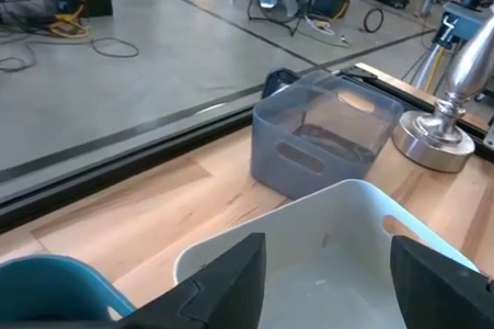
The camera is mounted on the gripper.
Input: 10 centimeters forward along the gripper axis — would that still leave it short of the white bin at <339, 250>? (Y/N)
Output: Y
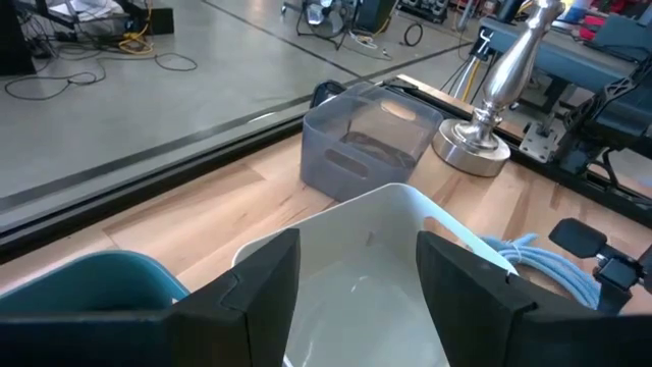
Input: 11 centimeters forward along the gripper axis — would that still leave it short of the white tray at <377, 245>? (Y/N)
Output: Y
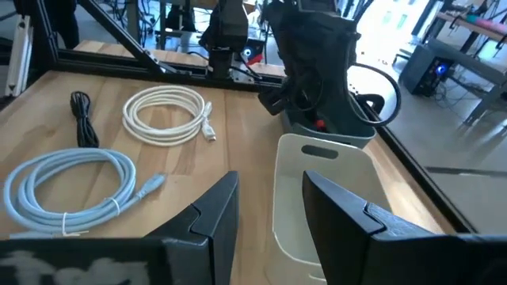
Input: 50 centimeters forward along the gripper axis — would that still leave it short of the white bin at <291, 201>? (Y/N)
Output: N
